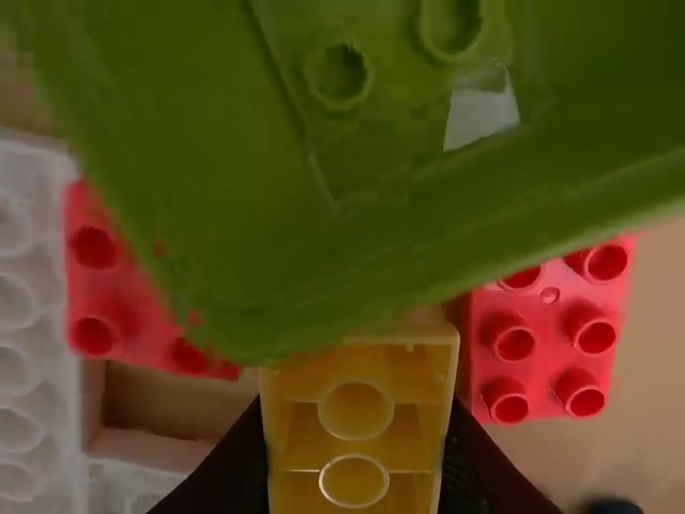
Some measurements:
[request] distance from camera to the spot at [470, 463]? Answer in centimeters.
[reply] ~6.1cm.
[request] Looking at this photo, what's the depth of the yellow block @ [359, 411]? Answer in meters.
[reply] ~0.073m.
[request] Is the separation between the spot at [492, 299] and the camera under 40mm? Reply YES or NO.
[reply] NO.
